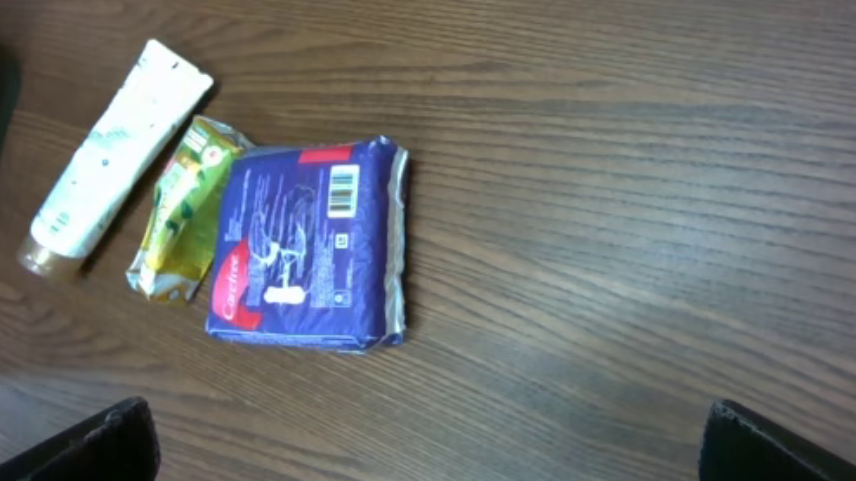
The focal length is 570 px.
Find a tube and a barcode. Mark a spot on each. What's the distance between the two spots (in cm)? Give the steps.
Tube: pixel (165, 85), depth: about 45.2 cm
Barcode: pixel (344, 172), depth: about 34.4 cm
Gap in the image plane: about 17.9 cm
Depth gap = 45.2 - 34.4 = 10.8 cm
Straight-line distance = sqrt(gap in the image plane^2 + depth gap^2) = sqrt(17.9^2 + 10.8^2) = 20.9 cm
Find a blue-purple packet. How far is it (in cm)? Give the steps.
Location: (309, 252)
Opposite edges: (305, 347), (309, 149)
Size in pixels = sqrt((309 - 305)^2 + (347 - 149)^2) = 198 px
Actual size: about 12.3 cm
Depth = focal length * actual size / size in pixels = 570 * 12.3 / 198 = 35.4 cm
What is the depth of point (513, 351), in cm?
35.0
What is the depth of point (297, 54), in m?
0.439
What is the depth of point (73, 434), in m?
0.077
